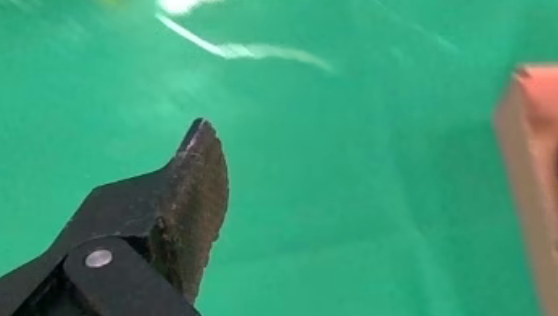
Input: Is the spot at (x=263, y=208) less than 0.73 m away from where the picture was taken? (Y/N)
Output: Y.
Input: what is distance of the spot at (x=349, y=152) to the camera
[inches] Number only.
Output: 14.6
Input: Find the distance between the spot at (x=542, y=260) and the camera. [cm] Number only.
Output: 32.8
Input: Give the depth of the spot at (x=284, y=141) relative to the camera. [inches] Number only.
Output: 14.7
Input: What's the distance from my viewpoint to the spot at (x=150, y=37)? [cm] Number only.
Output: 40.0
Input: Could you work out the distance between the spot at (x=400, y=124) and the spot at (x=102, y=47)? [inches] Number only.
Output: 6.5
